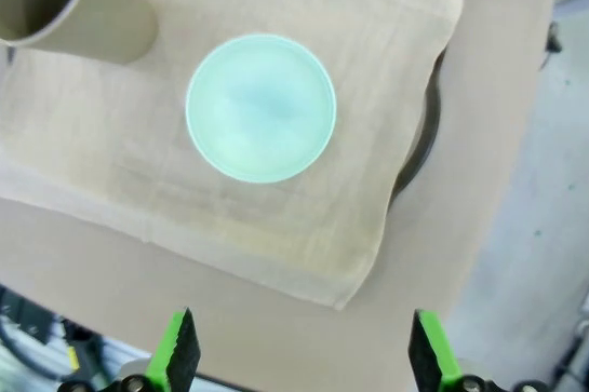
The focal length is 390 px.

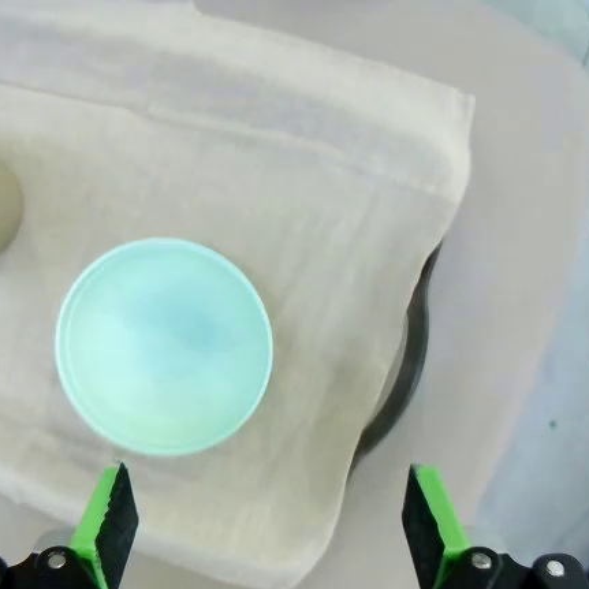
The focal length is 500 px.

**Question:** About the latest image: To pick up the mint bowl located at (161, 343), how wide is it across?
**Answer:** About 11.4 centimetres.

